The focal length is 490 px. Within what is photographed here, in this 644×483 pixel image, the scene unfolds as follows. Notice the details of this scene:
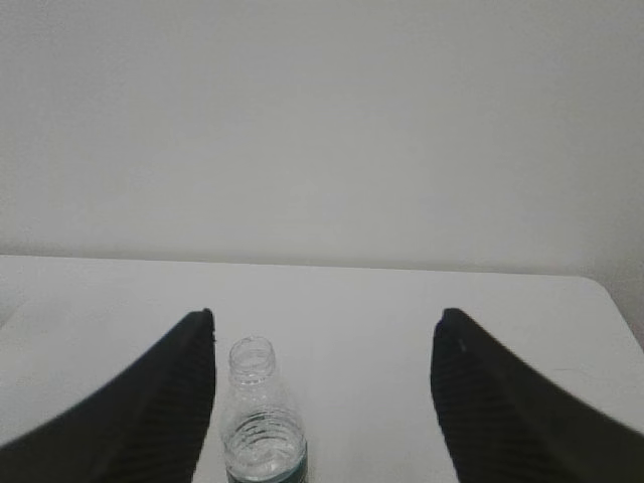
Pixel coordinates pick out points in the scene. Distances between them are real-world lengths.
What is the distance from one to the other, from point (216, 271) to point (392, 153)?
0.281 m

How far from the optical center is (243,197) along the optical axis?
0.638m

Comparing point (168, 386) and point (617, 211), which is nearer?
point (168, 386)

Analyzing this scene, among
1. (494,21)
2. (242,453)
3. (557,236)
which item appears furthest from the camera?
(557,236)

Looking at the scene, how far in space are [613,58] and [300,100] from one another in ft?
1.064

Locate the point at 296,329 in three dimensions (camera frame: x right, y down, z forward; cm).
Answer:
(-3.2, 12.2, 56.9)

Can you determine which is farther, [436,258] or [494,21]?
[436,258]

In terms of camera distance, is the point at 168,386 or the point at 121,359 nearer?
the point at 168,386

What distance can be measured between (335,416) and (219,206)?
0.309 m

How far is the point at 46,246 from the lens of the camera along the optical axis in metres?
0.709

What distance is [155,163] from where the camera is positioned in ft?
2.029

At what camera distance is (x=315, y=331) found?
0.566 m

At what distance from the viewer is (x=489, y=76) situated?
0.523 meters

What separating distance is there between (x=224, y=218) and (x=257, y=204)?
2.03 inches

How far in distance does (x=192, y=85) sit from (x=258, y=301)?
26.6cm

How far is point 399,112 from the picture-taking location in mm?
554

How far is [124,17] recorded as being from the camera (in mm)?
521

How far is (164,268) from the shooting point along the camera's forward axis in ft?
2.209

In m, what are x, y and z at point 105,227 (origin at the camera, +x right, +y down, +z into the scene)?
(-0.301, 0.006, 0.683)

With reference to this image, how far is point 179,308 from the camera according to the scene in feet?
1.982

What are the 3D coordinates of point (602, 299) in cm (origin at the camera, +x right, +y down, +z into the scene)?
(33.7, 9.2, 60.5)

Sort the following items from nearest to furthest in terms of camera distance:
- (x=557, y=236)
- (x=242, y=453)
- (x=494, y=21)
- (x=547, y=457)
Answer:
(x=547, y=457), (x=242, y=453), (x=494, y=21), (x=557, y=236)

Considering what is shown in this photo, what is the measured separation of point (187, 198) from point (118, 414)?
591mm
